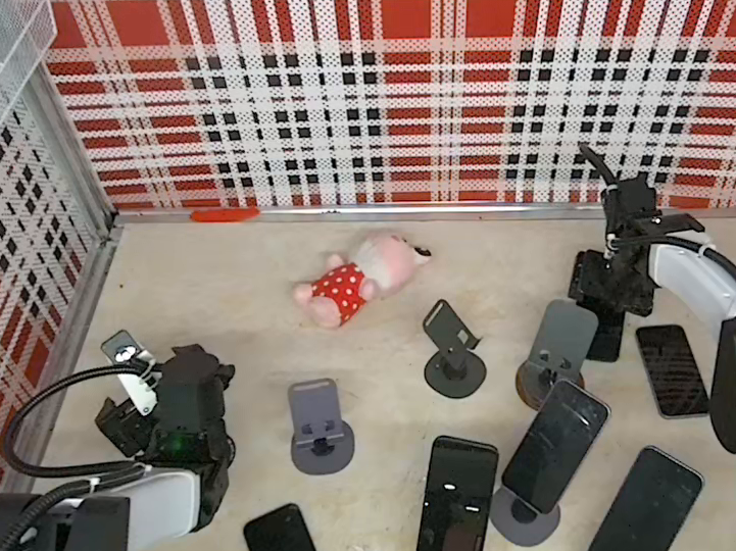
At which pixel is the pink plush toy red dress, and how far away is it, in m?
(340, 291), 1.050 m
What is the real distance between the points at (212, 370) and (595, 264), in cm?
53.8
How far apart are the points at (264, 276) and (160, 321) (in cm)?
16.6
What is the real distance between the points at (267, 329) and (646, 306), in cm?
53.3
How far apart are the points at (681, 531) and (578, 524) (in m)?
0.15
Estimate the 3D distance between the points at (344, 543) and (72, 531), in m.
0.46
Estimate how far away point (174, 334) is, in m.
1.09
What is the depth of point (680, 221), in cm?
85.1
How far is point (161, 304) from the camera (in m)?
1.13
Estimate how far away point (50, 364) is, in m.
1.11
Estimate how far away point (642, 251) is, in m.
0.84
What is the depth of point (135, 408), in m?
0.81
